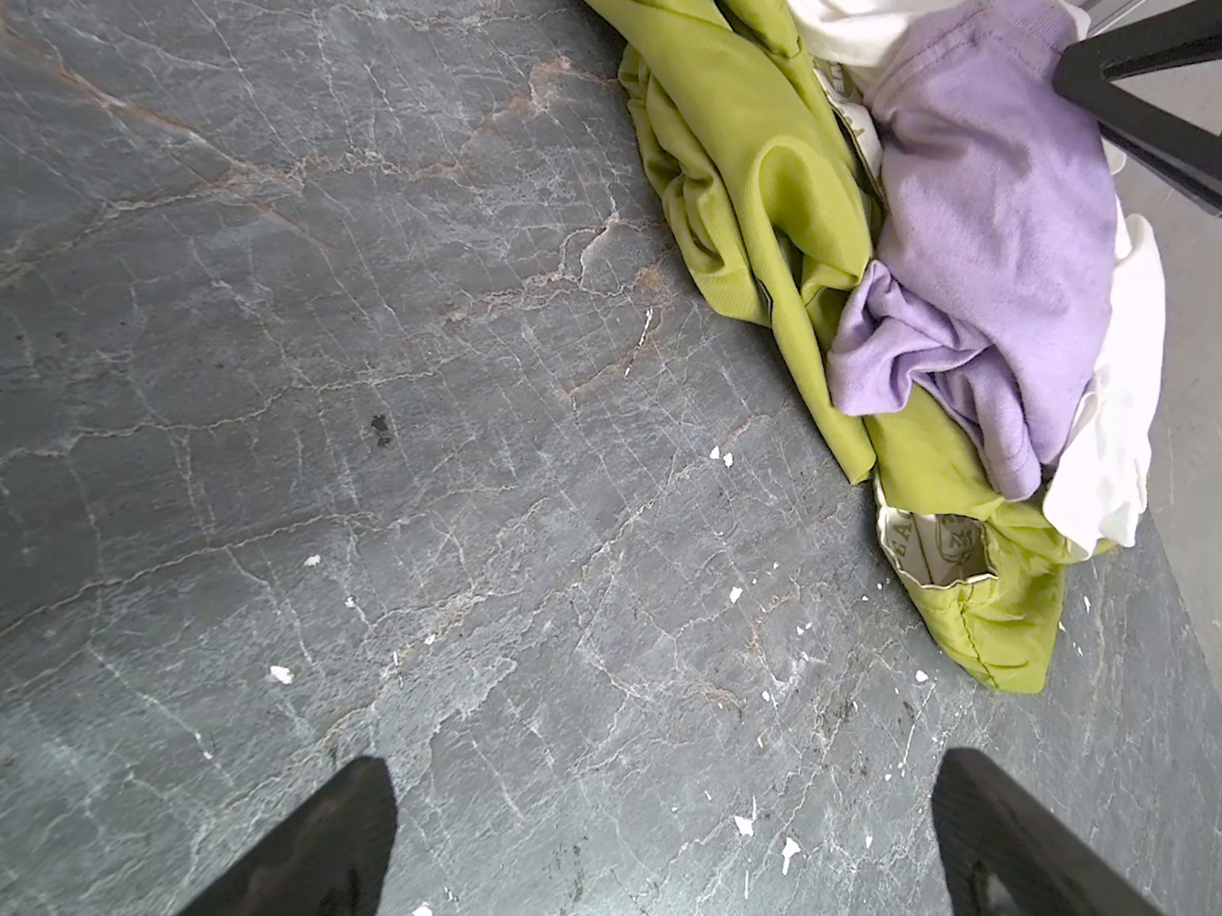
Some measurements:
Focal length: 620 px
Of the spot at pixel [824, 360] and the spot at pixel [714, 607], the spot at pixel [824, 360] is higher.
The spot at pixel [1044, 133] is 11.4 cm above the table.
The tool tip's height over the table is 10.2 cm.
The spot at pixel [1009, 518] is 3.6 cm above the table.
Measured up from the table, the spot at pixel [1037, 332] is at 8.6 cm.
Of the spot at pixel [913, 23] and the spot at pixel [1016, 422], the spot at pixel [913, 23] is higher.
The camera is 18.8 cm above the table.
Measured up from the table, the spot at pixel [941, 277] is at 7.2 cm.
